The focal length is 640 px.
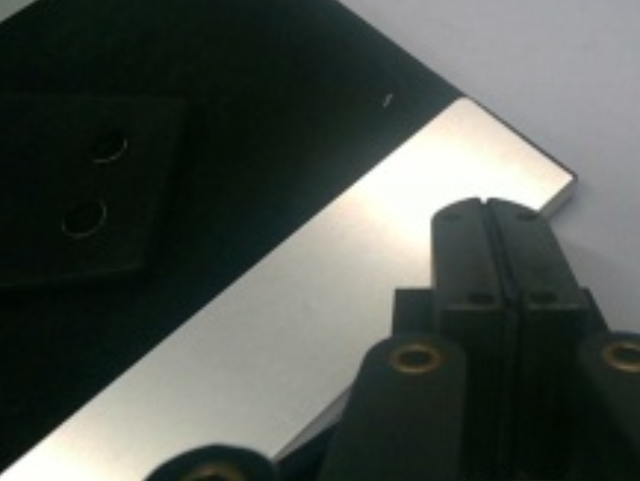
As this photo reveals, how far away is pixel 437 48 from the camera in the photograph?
13.9 cm

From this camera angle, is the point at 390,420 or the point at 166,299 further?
the point at 166,299

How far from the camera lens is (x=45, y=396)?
0.100m

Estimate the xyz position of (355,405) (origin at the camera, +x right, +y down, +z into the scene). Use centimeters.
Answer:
(0.4, 1.6, 6.2)

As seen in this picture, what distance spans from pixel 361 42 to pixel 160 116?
41 mm

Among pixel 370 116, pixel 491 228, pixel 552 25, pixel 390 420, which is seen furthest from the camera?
pixel 552 25

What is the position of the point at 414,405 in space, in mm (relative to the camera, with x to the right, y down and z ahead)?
(9, 16, 61)

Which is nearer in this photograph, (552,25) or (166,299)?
(166,299)

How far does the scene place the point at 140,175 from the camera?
115mm

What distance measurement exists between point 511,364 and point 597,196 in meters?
0.056

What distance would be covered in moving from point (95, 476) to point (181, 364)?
0.017m

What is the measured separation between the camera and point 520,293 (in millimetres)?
73

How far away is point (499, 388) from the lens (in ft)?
0.238

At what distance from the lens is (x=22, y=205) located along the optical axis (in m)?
0.117

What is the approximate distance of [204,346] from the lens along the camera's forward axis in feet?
0.334

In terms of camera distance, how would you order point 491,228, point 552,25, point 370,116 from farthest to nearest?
point 552,25 → point 370,116 → point 491,228

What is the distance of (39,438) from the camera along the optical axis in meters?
0.097

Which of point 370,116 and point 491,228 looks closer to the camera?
point 491,228

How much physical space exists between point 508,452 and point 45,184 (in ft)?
0.292

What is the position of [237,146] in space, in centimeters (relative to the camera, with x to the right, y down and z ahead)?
(-1.4, -1.7, 11.6)

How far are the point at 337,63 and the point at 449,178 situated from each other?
0.125 ft

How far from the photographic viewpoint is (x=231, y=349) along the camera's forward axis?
11.0 cm

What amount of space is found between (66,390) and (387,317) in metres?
0.047
